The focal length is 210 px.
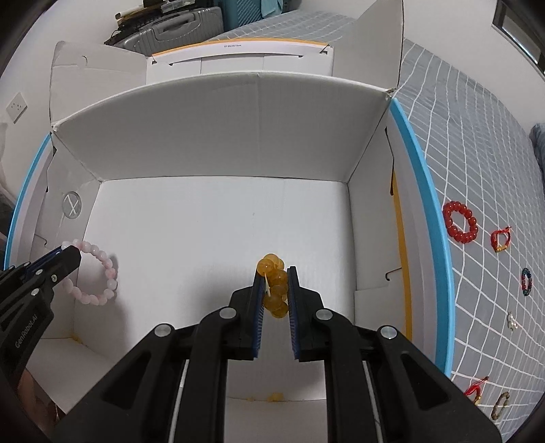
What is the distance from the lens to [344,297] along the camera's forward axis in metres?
0.17

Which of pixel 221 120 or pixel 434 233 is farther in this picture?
pixel 221 120

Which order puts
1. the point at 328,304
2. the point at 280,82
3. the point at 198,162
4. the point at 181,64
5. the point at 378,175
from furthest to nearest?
the point at 181,64, the point at 198,162, the point at 328,304, the point at 378,175, the point at 280,82

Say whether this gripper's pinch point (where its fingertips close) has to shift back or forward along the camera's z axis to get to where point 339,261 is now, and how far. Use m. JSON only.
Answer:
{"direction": "forward", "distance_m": 0.057}

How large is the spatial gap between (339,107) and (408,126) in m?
0.05

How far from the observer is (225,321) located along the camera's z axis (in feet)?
0.23

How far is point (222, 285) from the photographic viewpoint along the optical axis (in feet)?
0.57

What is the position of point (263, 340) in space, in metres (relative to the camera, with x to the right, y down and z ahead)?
(-0.013, 0.100, 0.158)

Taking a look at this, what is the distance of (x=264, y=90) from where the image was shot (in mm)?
122

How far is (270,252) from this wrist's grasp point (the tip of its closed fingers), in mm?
60

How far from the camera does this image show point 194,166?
20.0cm

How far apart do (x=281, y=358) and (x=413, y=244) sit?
0.14 metres

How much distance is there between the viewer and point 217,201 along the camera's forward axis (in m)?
0.21

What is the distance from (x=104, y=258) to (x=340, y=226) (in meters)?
0.25

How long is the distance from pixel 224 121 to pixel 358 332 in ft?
0.53

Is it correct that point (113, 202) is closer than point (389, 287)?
No

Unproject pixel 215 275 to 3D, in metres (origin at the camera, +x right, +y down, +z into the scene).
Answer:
(-0.057, 0.048, 0.178)

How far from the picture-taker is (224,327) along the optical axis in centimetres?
6.8

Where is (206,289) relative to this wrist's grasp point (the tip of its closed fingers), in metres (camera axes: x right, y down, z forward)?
(-0.065, 0.024, 0.043)

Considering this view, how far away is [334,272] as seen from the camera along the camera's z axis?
182mm

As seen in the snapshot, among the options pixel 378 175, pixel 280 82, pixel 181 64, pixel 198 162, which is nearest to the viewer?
pixel 280 82

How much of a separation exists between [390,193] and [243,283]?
5.39 inches

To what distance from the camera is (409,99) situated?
0.37 meters

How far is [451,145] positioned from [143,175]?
53.9cm

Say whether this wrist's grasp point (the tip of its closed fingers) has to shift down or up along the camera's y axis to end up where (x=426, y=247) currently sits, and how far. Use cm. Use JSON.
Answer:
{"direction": "up", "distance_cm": 2.4}

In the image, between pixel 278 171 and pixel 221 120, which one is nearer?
pixel 221 120

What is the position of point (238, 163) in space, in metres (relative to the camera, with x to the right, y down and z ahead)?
(-0.039, -0.057, 0.198)
